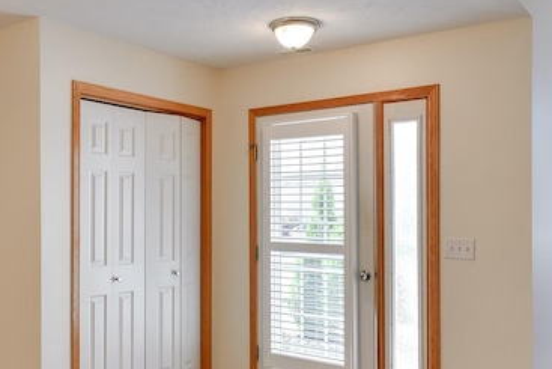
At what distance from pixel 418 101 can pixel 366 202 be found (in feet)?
2.28

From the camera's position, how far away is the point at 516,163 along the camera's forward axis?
11.5 feet

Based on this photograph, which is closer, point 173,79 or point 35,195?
point 35,195

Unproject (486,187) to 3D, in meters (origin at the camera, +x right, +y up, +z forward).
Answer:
(1.19, -0.02, 3.58)

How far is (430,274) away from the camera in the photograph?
12.2 feet

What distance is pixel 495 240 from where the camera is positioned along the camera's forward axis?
3.55 metres

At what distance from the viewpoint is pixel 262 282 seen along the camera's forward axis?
4329mm

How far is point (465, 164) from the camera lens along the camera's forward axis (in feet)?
12.0

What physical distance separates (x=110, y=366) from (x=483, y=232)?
2394mm

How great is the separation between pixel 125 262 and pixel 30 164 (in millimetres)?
911

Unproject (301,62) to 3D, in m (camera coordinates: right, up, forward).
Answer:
(0.17, 0.83, 4.28)

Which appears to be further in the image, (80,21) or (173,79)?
(173,79)

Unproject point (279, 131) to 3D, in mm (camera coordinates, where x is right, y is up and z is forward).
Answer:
(14, 366, 4305)

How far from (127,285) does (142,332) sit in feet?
1.15

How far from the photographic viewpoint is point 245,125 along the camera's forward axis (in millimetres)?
4482

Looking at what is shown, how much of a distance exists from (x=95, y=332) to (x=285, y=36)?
2.09 metres

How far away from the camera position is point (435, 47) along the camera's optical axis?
3.79m

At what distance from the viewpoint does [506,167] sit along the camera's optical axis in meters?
3.53

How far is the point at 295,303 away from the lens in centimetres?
420

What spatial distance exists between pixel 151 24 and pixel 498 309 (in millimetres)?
2564
